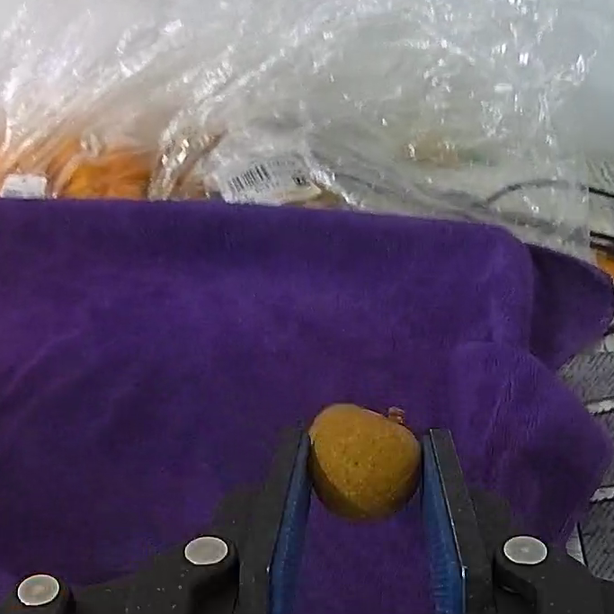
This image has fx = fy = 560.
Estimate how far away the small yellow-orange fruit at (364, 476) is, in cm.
12.0
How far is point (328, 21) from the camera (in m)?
0.298
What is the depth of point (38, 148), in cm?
33.5
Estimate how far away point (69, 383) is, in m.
0.226
